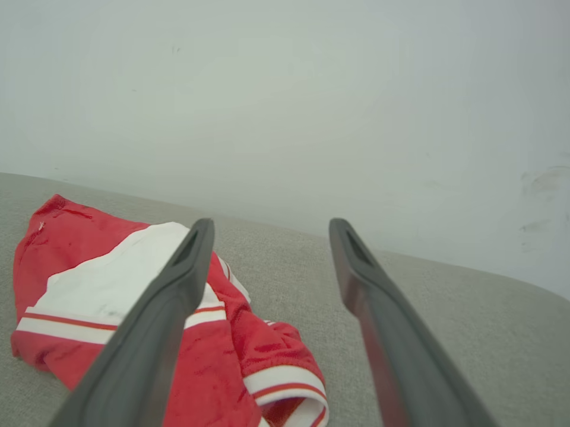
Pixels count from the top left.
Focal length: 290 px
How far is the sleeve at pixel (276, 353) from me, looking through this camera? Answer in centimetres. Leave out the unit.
19.1
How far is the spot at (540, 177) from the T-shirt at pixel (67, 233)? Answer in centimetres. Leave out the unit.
74.3
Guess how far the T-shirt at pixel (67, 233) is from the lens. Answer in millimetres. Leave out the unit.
311
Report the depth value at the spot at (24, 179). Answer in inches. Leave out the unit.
19.6
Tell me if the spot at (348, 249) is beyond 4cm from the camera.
yes
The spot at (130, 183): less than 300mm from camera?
no
